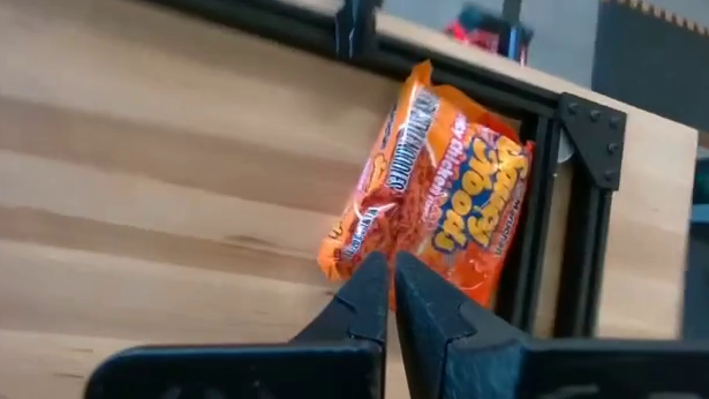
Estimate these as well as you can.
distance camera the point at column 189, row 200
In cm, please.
21.5 cm from the camera.
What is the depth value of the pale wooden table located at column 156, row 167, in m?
I'd say 0.211 m.
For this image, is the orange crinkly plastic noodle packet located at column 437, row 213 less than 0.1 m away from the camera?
Nope.
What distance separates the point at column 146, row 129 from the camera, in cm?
21.0 cm from the camera.
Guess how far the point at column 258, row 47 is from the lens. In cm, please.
Maybe 23.0 cm.
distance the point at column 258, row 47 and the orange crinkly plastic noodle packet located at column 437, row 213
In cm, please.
My estimate is 14.8 cm.
